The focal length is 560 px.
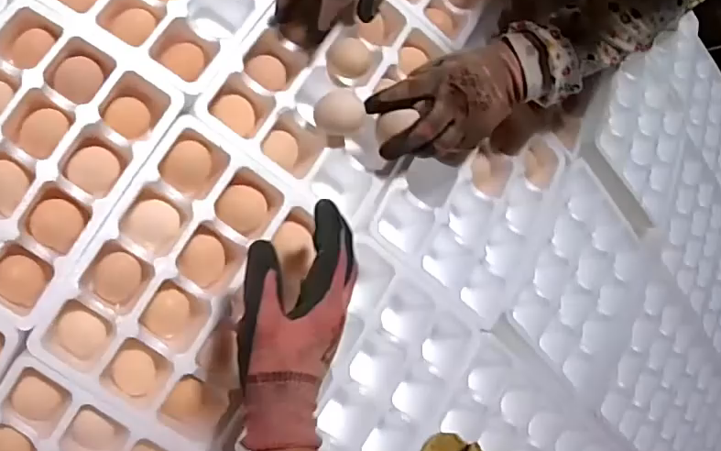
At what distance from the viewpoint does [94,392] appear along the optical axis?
39.5cm

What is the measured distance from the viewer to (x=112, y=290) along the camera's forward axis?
0.447 m

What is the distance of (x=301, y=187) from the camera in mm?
499

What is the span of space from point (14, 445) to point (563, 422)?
608 mm

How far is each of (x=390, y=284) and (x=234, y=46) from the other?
0.261 metres

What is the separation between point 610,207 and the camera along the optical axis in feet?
2.278

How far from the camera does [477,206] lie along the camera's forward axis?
0.585 m

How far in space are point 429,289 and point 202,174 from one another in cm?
24.3

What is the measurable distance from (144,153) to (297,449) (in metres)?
0.261

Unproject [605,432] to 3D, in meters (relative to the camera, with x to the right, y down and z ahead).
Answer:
(0.347, 0.255, 0.674)

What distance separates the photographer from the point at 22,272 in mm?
403

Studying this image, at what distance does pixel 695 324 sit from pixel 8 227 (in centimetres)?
92.4

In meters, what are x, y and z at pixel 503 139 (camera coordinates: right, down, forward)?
(0.169, -0.102, 0.641)

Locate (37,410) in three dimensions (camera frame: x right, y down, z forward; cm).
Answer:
(-27.3, 15.6, 40.3)

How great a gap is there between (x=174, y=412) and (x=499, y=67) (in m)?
0.426

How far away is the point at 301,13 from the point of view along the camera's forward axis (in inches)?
18.52

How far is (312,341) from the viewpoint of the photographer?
0.353 metres

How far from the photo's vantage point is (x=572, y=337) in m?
0.645
